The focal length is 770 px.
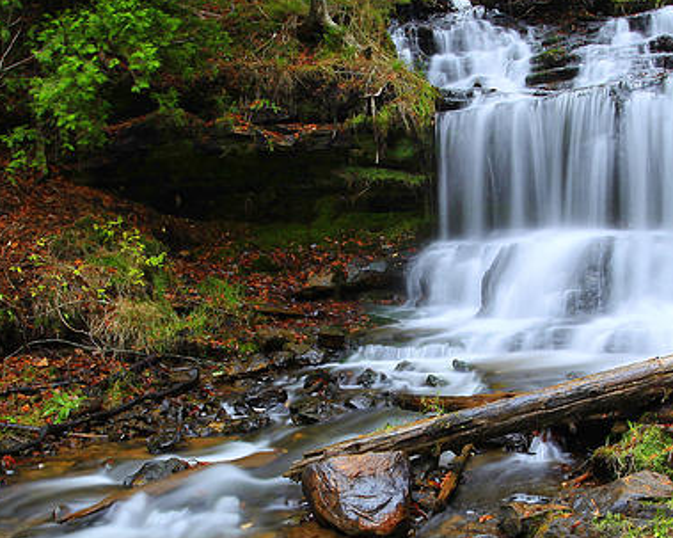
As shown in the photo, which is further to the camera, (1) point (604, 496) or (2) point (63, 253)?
(2) point (63, 253)

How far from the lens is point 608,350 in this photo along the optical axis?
892cm

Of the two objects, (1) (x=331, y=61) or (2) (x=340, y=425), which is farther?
(1) (x=331, y=61)

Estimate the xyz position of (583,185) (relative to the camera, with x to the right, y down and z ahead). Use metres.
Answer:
(4.00, -1.35, 12.23)

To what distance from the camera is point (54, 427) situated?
25.4 feet

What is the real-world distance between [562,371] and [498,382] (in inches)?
29.7

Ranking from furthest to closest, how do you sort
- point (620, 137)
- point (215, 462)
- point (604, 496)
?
point (620, 137), point (215, 462), point (604, 496)

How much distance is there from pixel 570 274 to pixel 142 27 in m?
6.19

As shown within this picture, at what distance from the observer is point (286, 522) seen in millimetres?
5468

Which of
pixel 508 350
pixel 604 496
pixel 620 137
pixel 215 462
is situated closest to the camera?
pixel 604 496

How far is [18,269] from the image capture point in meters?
10.0

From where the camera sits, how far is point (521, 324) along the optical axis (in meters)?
10.4

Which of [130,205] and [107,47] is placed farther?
[130,205]

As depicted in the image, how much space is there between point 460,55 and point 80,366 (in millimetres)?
9771

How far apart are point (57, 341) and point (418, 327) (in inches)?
172

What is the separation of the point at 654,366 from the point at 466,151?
8.17m

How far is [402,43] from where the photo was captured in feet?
51.4

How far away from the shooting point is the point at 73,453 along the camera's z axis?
24.3ft

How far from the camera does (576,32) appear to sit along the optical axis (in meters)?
16.2

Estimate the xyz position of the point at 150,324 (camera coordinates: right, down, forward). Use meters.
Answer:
(-2.04, 0.70, 9.51)

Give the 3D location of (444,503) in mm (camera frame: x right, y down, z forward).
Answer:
(761, 1659, 5257)

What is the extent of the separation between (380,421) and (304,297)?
4.79 metres

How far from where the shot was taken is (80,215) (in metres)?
11.5
